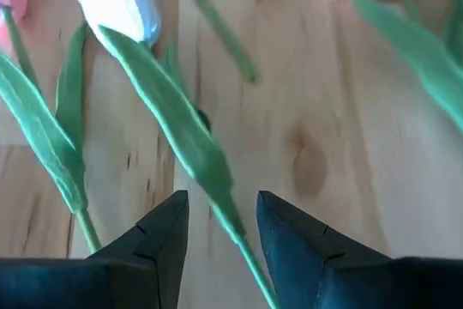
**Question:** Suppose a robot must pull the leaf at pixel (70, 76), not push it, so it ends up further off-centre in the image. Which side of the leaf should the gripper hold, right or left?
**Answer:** left

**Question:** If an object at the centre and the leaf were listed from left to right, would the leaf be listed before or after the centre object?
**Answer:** before

